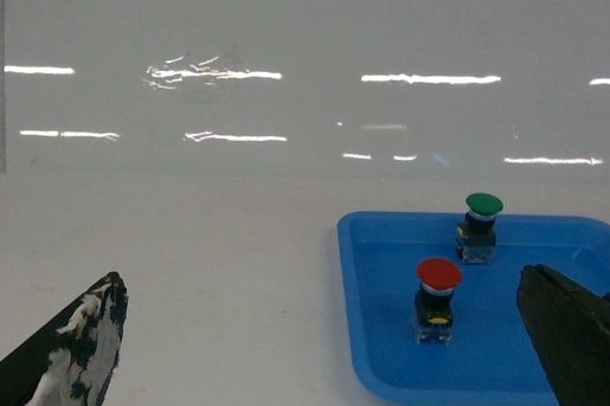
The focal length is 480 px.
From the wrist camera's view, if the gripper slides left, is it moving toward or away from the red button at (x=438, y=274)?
Away from
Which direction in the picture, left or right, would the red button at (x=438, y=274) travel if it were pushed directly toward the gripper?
Left
